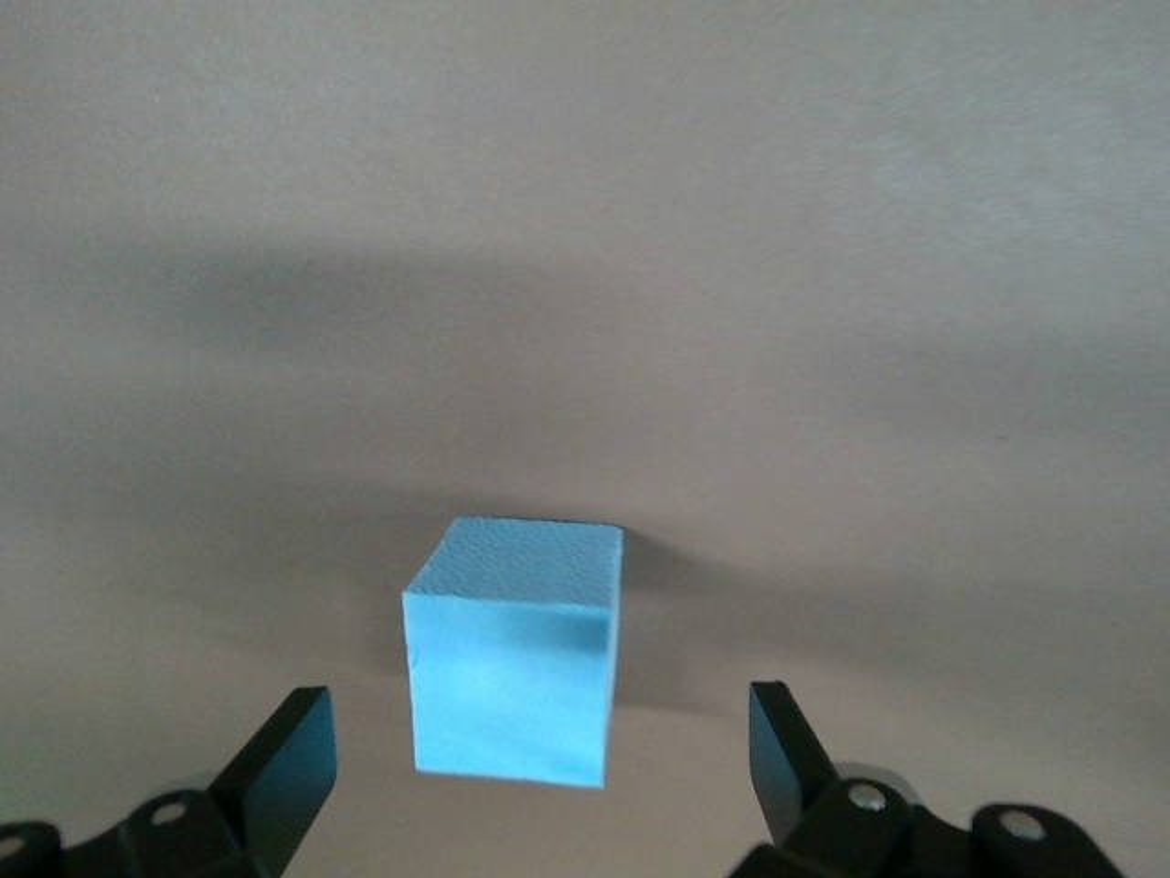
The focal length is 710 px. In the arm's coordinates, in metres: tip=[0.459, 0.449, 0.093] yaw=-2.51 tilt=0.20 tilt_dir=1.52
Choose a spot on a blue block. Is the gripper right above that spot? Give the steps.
Blue block: at (512, 650)
Going straight down, the gripper lands at: (560, 640)
Error right in the image ≈ -0.013 m
Error up in the image ≈ -0.003 m
Image right, in the arm's axes = (cos(yaw), sin(yaw)) = (cos(-2.51), sin(-2.51)) = (-0.807, -0.590)
Image up, in the arm's axes = (-sin(yaw), cos(yaw)) = (0.590, -0.807)
Move = error right × image right + error up × image up = -0.013 × (-0.807, -0.590) + (-0.003) × (0.590, -0.807) = (0.009, 0.010) m
Target = tip + move = (0.459, 0.449) + (0.009, 0.010) = (0.468, 0.459) m
Distance to move = √(0.009² + 0.010²) = 0.013 m
Lined up (within 0.02 m)? 0.013 < 0.02, so yes
